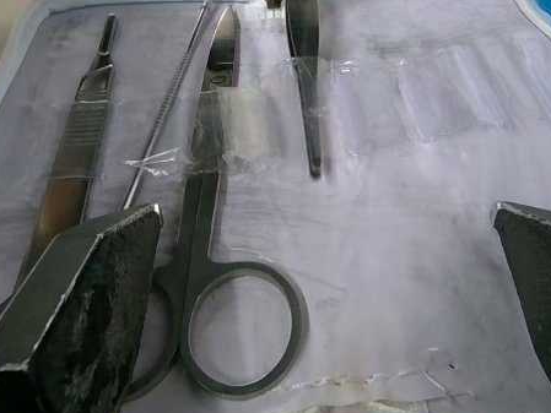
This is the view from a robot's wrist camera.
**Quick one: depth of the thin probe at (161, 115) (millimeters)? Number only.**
127

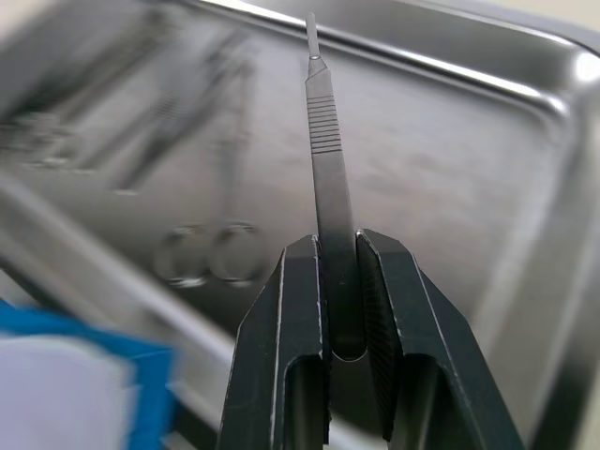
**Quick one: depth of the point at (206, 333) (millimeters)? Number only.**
119

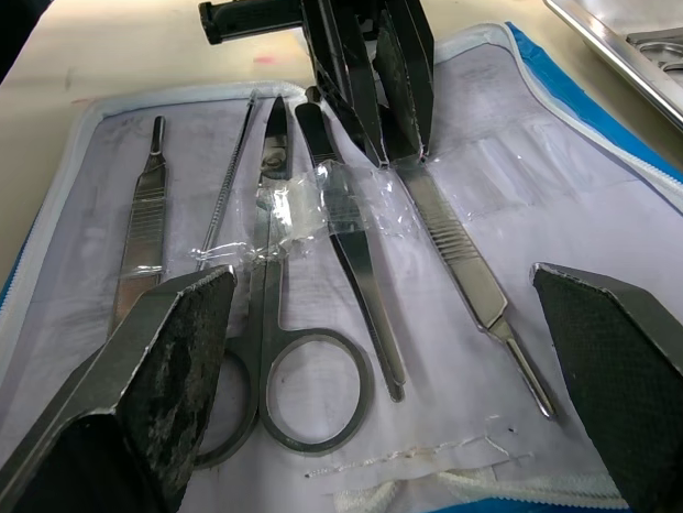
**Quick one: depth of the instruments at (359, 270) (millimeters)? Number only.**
102

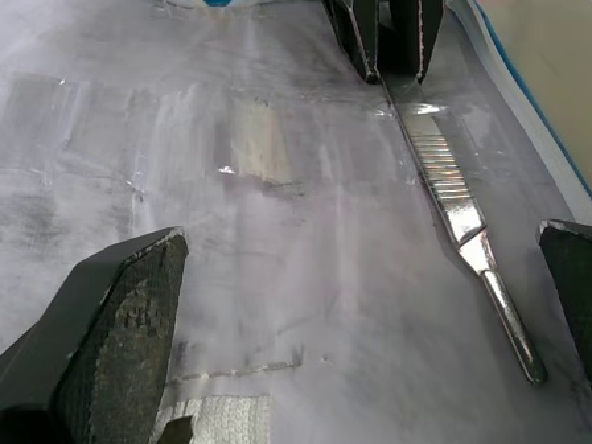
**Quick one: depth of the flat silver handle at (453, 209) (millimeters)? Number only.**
107

